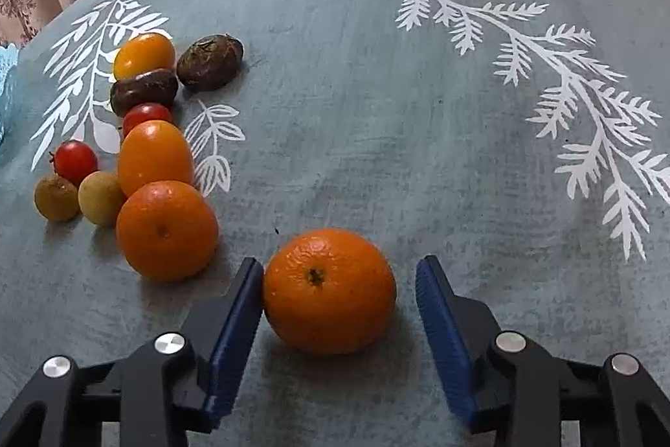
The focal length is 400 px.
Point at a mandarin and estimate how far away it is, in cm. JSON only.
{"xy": [329, 289], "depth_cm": 10.2}
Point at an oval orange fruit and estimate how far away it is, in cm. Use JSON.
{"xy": [154, 157], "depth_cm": 15.8}
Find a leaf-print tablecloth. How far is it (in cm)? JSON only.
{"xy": [318, 48], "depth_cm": 23.2}
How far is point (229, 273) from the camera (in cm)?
14.4
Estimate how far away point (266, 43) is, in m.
0.250
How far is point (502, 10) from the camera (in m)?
0.224
